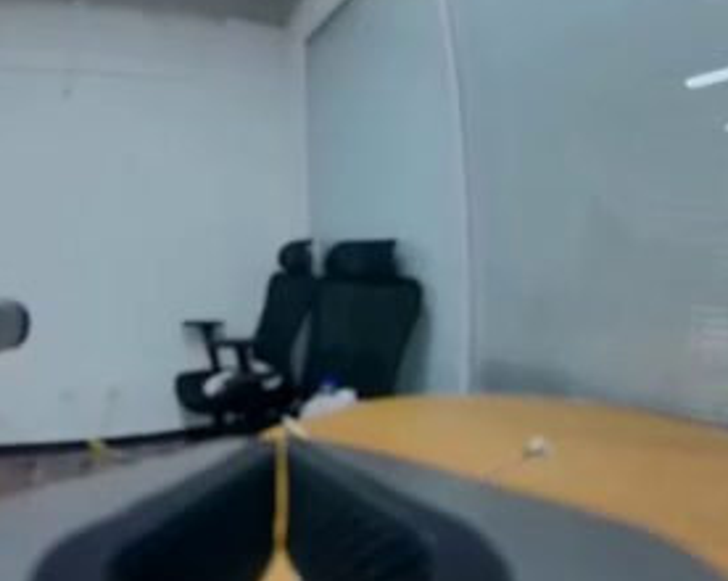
When the surface at (399, 312) and the surface at (151, 120) are compared by distance to the camera, the closer is the surface at (399, 312).
The range from the camera to the surface at (172, 273) is 1.9 m.
The range from the camera to the surface at (462, 384) is 1.3 m.
The surface at (317, 136) lies at roughly 2.0 m from the camera.
From where the picture was taken, the surface at (478, 289) is about 1.2 m away.
The surface at (536, 186) lies at roughly 1.0 m from the camera.
